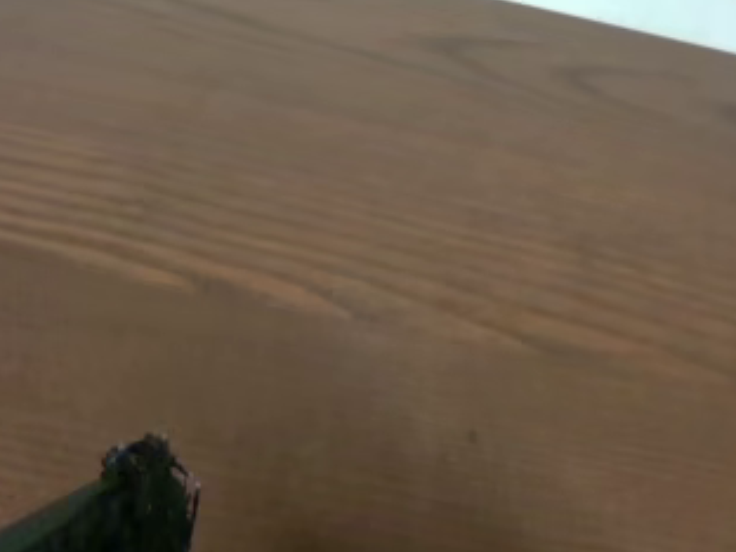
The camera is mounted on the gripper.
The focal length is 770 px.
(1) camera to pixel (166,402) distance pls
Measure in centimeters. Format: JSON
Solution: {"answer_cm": 27.7}
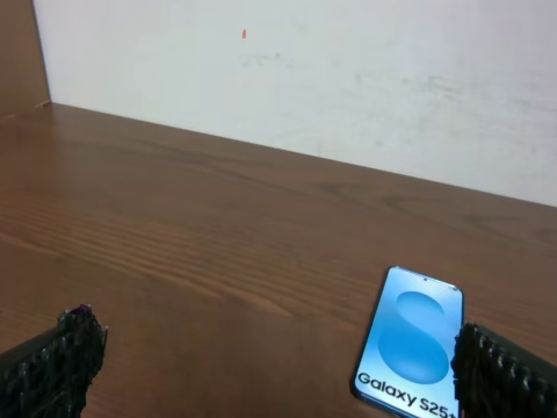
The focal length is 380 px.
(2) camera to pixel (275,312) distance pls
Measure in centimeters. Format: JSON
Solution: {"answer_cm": 32.6}
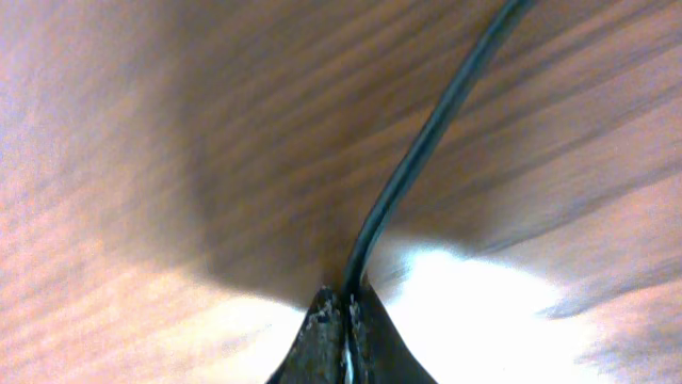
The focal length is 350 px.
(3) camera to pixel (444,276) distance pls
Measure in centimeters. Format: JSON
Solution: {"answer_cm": 9.2}
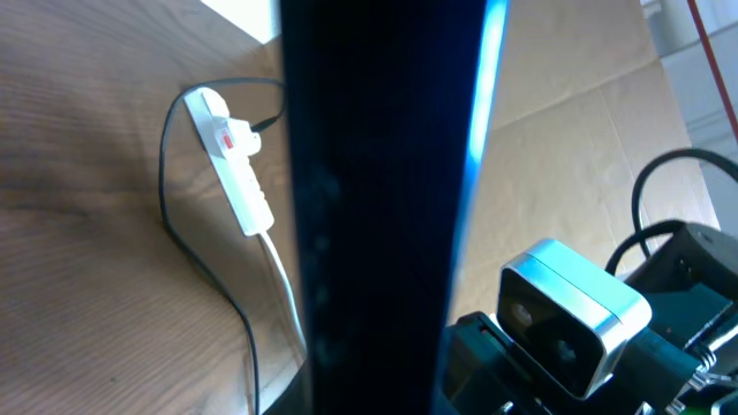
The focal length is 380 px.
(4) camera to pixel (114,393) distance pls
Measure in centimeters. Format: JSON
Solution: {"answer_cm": 26.2}
